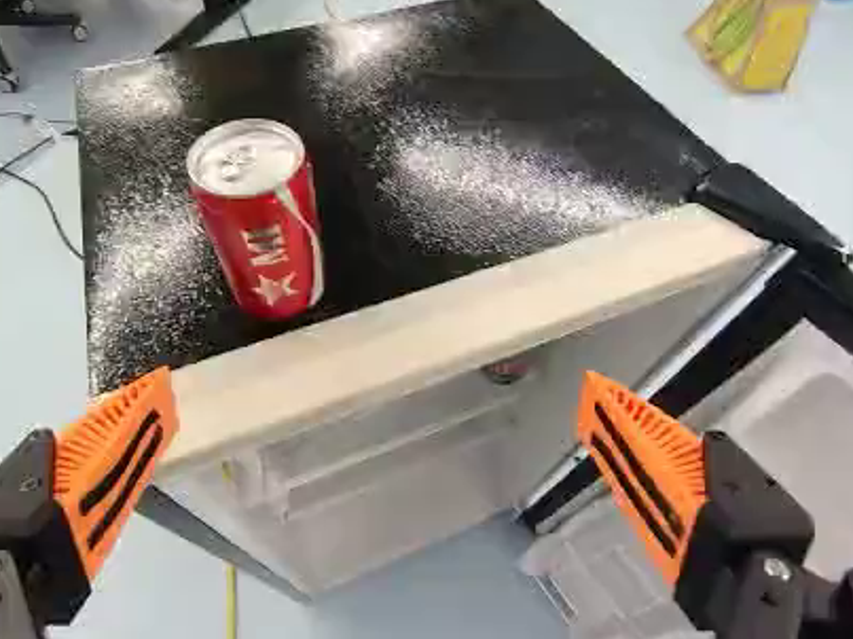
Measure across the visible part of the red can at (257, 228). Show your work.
Actual size ≈ 11.6 cm
Edge pixels: (241, 119), (272, 319)
Size in the image = √((272 - 241)² + (319 - 119)²) = 202 px
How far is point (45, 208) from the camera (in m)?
1.447
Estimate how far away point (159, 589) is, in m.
0.880
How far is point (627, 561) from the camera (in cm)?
59.3
